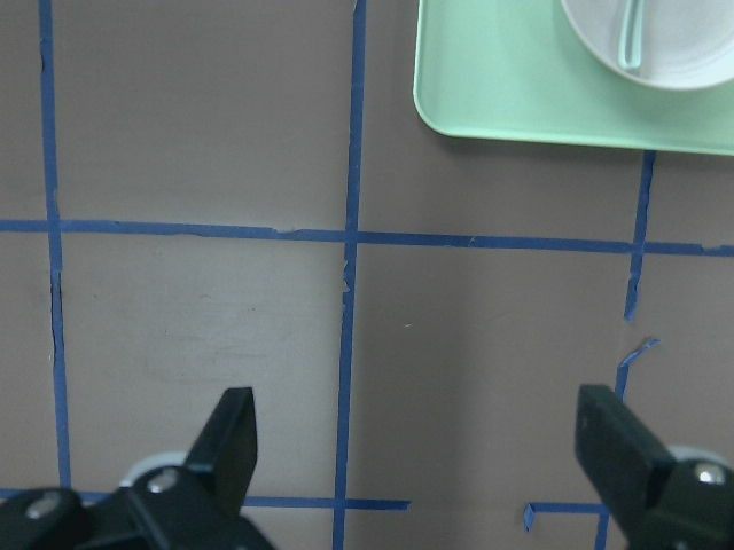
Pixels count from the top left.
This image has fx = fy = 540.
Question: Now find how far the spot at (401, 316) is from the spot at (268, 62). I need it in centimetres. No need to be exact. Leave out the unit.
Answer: 23

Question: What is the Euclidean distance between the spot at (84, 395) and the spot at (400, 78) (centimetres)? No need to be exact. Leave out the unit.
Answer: 37

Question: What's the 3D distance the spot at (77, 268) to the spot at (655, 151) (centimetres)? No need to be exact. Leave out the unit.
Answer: 48

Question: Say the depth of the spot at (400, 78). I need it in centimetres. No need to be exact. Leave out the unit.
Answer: 42

